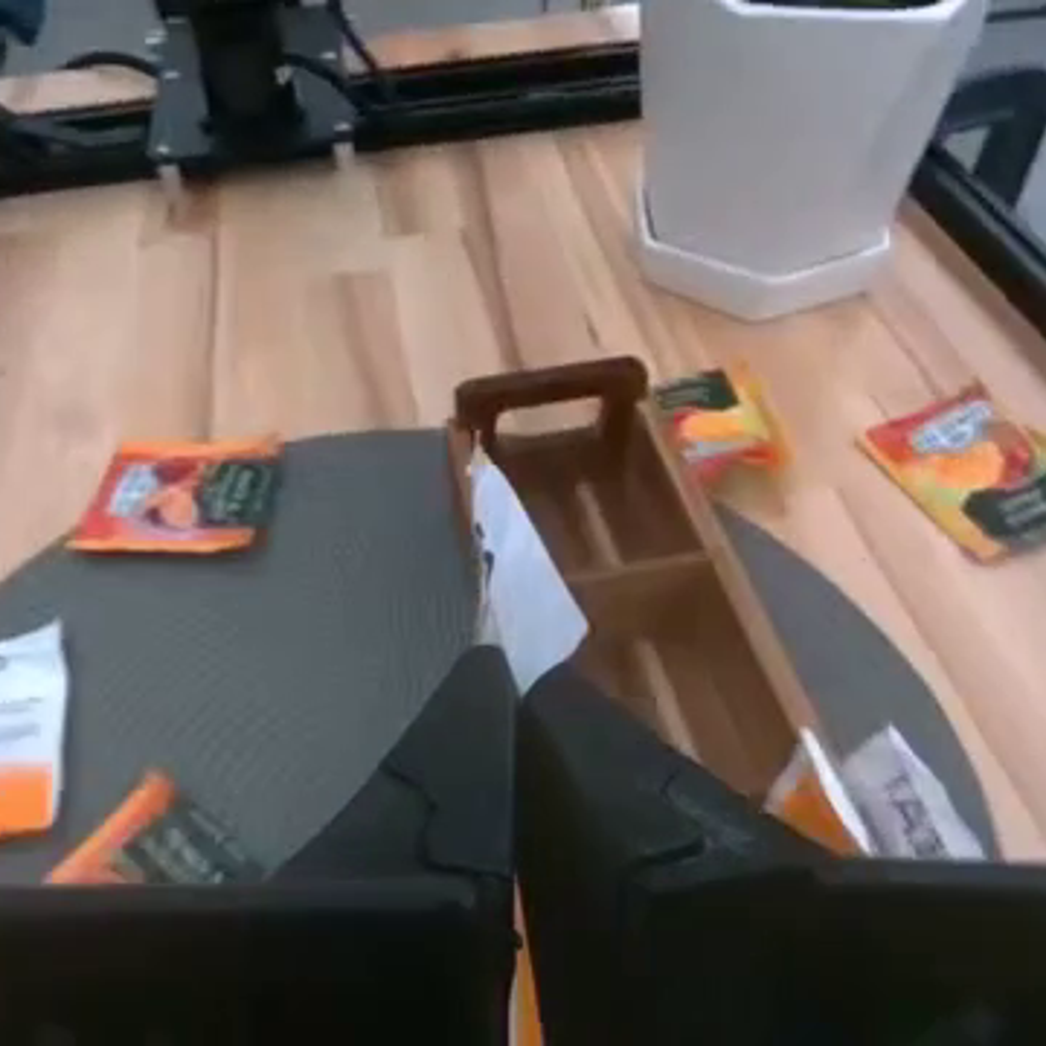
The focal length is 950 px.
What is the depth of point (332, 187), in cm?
56.7
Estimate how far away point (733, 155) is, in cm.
40.3
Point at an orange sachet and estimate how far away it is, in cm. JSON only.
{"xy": [187, 492], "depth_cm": 38.7}
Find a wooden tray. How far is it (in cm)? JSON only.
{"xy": [687, 652], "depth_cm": 32.0}
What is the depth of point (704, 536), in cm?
30.2
